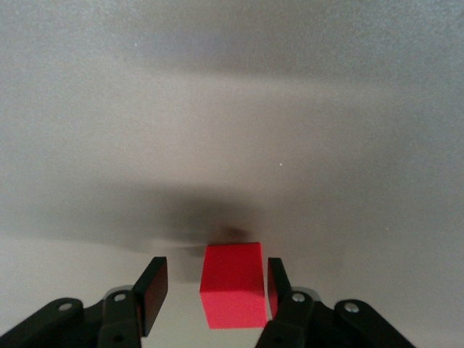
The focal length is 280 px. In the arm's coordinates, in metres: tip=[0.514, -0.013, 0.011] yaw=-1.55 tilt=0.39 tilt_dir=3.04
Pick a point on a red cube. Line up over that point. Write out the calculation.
Red cube: at (232, 286)
Where the gripper would land: (216, 283)
Offset right in the image ≈ 0.010 m
Offset up in the image ≈ 0.016 m
Image right, in the arm's axes = (cos(yaw), sin(yaw)) = (cos(-1.55), sin(-1.55)) = (0.021, -1.000)
Image up, in the arm's axes = (-sin(yaw), cos(yaw)) = (1.000, 0.021)
Move = offset right * image right + offset up * image up = 0.010 * (0.021, -1.000) + 0.016 * (1.000, 0.021) = (0.016, -0.010) m
Goal = tip + move = (0.514, -0.013) + (0.016, -0.010) = (0.530, -0.023) m
Distance to move = sqrt(0.016^2 + (-0.010)^2) = 0.019 m
Lined up before moving (within 0.02 m)? 0.019 < 0.02, so yes
